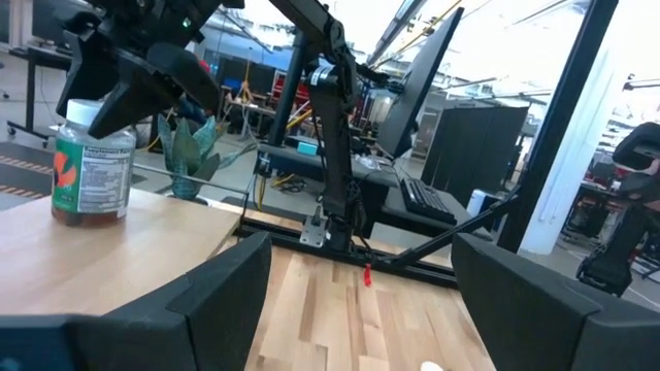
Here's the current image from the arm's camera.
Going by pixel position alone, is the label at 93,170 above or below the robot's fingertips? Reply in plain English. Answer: The label at 93,170 appears above the robot's fingertips in the camera image.
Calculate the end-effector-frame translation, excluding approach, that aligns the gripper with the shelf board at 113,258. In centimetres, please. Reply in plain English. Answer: 19.6 cm to the left and 9.5 cm down to line up with the shelf board at 113,258.
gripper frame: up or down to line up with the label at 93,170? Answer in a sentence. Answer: In the gripper's own frame, pointing straight at the label at 93,170 requires the gripper to move down.
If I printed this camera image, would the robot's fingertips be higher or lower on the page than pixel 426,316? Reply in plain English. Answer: In the camera image, the robot's fingertips appear higher than pixel 426,316.
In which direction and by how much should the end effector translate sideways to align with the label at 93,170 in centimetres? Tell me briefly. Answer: For the label at 93,170: 22.7 cm to the left.
